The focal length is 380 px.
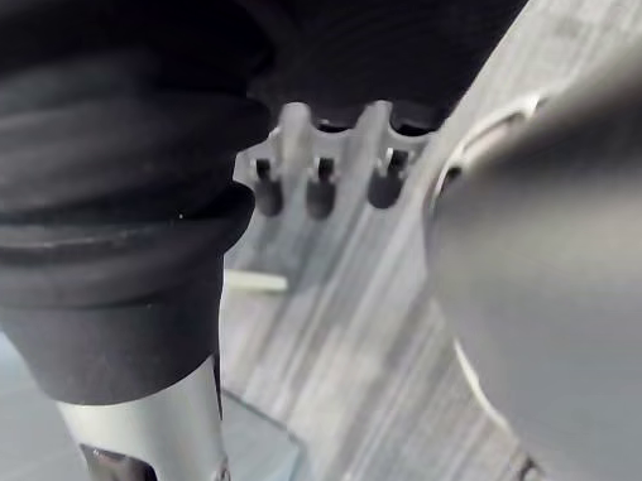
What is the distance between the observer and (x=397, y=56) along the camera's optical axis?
8.2 centimetres

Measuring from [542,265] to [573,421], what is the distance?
0.054 metres

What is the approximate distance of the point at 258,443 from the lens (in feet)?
1.925

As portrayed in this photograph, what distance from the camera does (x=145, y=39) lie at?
0.129ft

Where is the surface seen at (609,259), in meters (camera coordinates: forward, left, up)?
(0.121, -0.090, -0.006)

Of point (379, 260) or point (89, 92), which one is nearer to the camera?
point (89, 92)

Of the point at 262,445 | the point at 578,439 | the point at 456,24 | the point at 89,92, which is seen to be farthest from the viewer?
the point at 262,445

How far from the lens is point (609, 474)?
123 mm

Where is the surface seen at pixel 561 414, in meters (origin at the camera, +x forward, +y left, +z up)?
(0.136, -0.086, -0.062)

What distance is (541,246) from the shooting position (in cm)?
14.5

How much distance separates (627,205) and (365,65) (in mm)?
98

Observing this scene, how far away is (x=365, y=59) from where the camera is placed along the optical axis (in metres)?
0.081

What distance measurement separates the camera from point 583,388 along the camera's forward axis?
0.412ft

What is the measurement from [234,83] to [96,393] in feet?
0.180

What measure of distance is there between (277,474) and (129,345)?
58.8 centimetres

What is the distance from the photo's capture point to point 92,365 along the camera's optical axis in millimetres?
61

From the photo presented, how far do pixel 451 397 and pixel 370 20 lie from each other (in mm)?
632

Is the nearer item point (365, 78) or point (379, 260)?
point (365, 78)

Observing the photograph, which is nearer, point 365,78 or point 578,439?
point 365,78

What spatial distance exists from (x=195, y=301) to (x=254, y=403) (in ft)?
2.396

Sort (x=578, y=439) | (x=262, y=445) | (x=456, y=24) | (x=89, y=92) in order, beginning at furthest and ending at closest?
(x=262, y=445) → (x=578, y=439) → (x=456, y=24) → (x=89, y=92)

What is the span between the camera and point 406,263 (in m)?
0.618

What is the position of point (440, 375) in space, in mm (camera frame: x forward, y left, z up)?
(601, -187, -213)
